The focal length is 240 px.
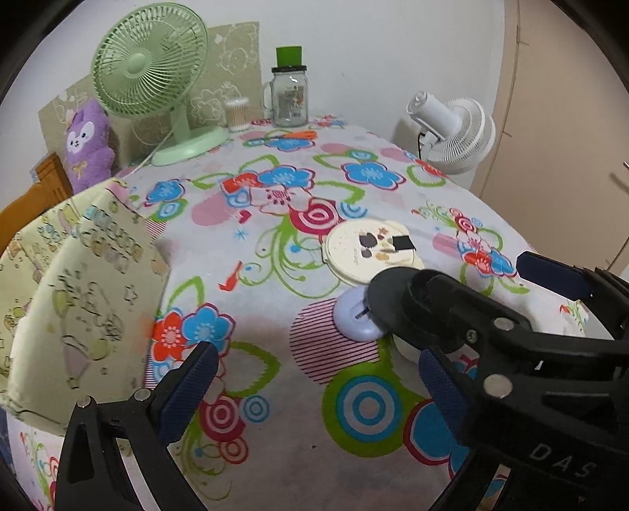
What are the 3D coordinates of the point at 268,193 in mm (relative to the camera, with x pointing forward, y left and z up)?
(256, 54, 91)

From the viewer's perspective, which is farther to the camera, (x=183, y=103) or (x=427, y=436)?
(x=183, y=103)

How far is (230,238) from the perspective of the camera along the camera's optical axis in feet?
0.68

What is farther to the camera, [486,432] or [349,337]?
[349,337]

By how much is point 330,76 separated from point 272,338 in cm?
67.4

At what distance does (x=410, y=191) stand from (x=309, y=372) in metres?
0.24

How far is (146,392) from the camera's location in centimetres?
6.5

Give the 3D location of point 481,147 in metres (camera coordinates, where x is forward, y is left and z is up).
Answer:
(0.486, -0.457, 0.351)

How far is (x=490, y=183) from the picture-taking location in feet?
3.02

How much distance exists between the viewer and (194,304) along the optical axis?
16.3 cm

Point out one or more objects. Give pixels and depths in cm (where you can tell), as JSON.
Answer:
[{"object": "yellow fabric box", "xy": [75, 291]}, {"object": "small lilac disc", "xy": [358, 318], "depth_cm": 14.5}]

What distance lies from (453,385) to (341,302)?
95 millimetres

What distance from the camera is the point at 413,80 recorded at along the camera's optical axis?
0.56 m

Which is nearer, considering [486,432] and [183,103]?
[486,432]

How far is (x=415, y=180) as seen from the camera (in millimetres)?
285

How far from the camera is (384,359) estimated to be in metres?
0.14

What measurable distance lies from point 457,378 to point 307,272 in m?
0.13

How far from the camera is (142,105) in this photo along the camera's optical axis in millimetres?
234
